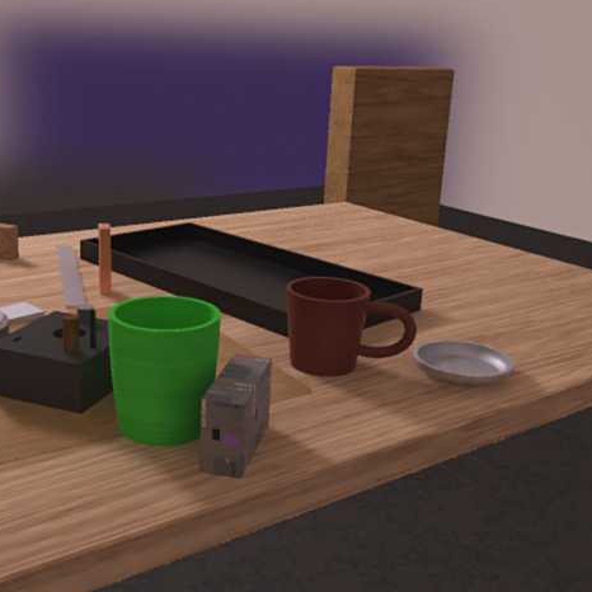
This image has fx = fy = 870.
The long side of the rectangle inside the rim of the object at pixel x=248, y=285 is 363 mm.
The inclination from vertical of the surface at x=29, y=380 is 0 deg.
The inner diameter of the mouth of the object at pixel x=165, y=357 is 69 mm.
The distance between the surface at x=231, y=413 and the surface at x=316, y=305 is 182 mm.
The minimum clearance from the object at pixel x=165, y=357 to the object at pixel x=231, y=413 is 6 mm.
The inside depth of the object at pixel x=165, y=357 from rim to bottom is 81 mm.
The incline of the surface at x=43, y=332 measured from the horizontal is 0 deg.
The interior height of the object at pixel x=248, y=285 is 20 mm.
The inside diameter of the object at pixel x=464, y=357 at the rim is 77 mm.
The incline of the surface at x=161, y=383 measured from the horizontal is 86 deg.
